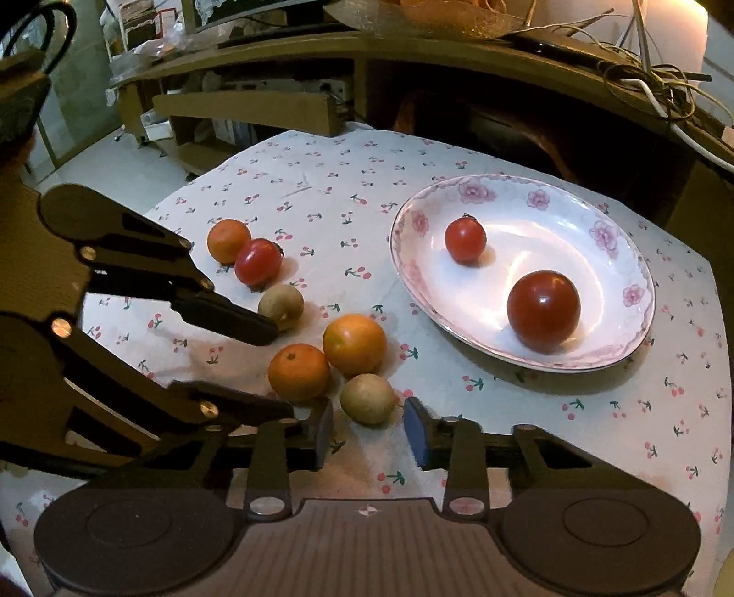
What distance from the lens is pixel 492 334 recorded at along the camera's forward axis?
0.612 feet

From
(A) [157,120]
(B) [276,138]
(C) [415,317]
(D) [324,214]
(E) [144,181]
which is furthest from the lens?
(E) [144,181]

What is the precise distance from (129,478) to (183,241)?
13.1cm

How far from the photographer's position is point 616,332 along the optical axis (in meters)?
0.162

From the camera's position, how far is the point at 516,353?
0.174 meters

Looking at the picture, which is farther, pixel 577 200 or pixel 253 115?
pixel 253 115

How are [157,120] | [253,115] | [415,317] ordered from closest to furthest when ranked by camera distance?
[415,317] < [253,115] < [157,120]

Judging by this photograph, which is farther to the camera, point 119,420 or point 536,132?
point 536,132

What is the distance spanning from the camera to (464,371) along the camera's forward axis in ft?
0.591

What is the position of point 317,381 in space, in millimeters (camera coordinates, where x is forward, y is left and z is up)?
(164, 25, -28)

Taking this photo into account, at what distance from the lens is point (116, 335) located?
0.208 meters

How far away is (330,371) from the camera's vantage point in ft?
0.605

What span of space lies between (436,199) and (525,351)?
0.130 metres

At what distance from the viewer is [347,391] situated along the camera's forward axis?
0.155m

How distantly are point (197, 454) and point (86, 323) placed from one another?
0.241 metres

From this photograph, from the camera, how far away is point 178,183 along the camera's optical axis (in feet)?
2.958

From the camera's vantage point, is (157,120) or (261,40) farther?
(157,120)

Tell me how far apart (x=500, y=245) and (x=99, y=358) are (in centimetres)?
24.6

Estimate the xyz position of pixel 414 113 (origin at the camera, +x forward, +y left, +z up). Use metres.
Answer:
(0.388, -0.059, 0.278)

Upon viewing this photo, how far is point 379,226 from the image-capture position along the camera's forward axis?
26.4 cm

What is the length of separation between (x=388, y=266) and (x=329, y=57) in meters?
0.341

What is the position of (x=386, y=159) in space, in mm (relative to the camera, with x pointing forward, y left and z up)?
(340, -18, 178)

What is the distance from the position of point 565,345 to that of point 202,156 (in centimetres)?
88.1
